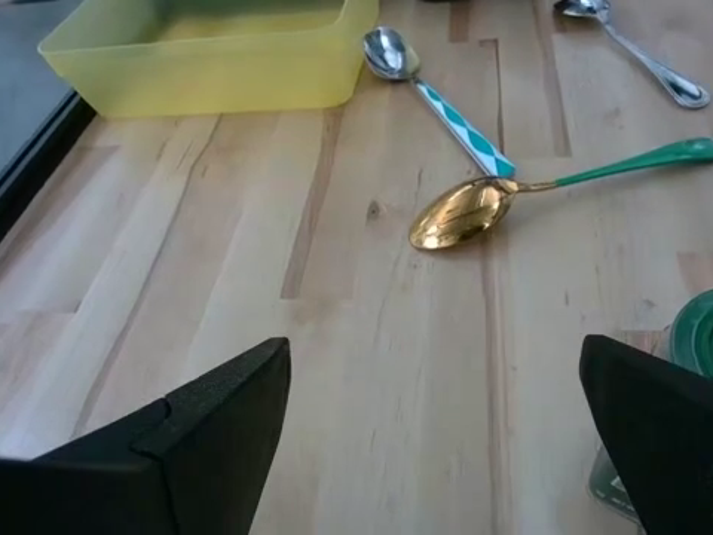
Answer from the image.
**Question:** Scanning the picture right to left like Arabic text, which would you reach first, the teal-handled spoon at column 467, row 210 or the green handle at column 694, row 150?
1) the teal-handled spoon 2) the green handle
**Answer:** 2

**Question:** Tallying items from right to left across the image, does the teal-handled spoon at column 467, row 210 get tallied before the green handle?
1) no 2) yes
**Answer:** 1

